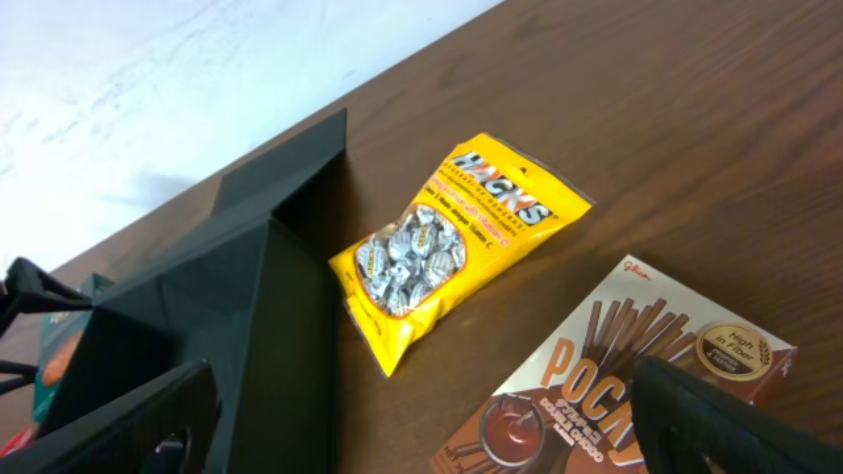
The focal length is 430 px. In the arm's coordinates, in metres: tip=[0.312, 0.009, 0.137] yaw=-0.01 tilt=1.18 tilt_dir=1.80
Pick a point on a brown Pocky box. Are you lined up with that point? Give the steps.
Brown Pocky box: pixel (551, 423)
Where the gripper would land if it went straight down: below the image
Offset right in the image ≈ -0.001 m
Offset up in the image ≈ 0.023 m
Image right, in the arm's axes = (cos(yaw), sin(yaw)) = (cos(-0.01), sin(-0.01)) = (1.000, -0.010)
Image up, in the arm's axes = (-sin(yaw), cos(yaw)) = (0.010, 1.000)
Move = offset right × image right + offset up × image up = -0.001 × (1.000, -0.010) + 0.023 × (0.010, 1.000) = (-0.001, 0.023) m
New position = tip + move = (0.312, 0.009) + (-0.001, 0.023) = (0.311, 0.032) m
Length of the move = √((-0.001)² + 0.023²) = 0.023 m
Lined up (within 0.02 m)? 0.023 ≥ 0.02, so no
